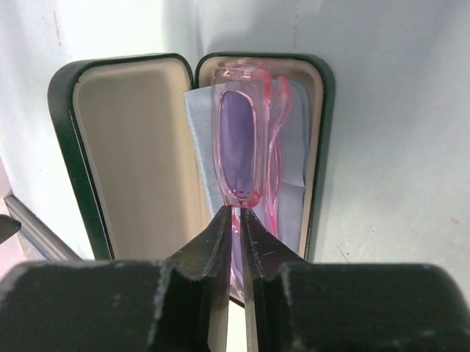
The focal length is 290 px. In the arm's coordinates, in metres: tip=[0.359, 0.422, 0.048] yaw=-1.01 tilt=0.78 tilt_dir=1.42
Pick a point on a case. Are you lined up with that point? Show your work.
Case: at (118, 113)
Going straight down, the gripper lands at: (240, 207)
Error right in the picture ≈ -0.024 m
Error up in the picture ≈ 0.054 m
Picture right, in the arm's axes = (cos(yaw), sin(yaw)) = (cos(-1.01), sin(-1.01)) = (0.532, -0.847)
Picture up, in the arm's axes = (-sin(yaw), cos(yaw)) = (0.847, 0.532)
Move = error right × picture right + error up × picture up = -0.024 × (0.532, -0.847) + 0.054 × (0.847, 0.532) = (0.033, 0.049) m
Goal = tip + move = (0.359, 0.422) + (0.033, 0.049) = (0.392, 0.471) m
Length of the move = √(0.033² + 0.049²) = 0.059 m
Lined up (within 0.02 m)? 0.059 ≥ 0.02, so no
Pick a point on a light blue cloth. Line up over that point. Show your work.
Light blue cloth: at (296, 130)
Going straight down, the gripper lands at: (240, 207)
Error right in the picture ≈ 0.023 m
Error up in the picture ≈ 0.042 m
Picture right, in the arm's axes = (cos(yaw), sin(yaw)) = (cos(-1.01), sin(-1.01)) = (0.532, -0.847)
Picture up, in the arm's axes = (-sin(yaw), cos(yaw)) = (0.847, 0.532)
Move = error right × picture right + error up × picture up = 0.023 × (0.532, -0.847) + 0.042 × (0.847, 0.532) = (0.048, 0.003) m
Goal = tip + move = (0.359, 0.422) + (0.048, 0.003) = (0.407, 0.425) m
Length of the move = √(0.048² + 0.003²) = 0.048 m
Already lined up (within 0.02 m)? 0.048 ≥ 0.02, so no
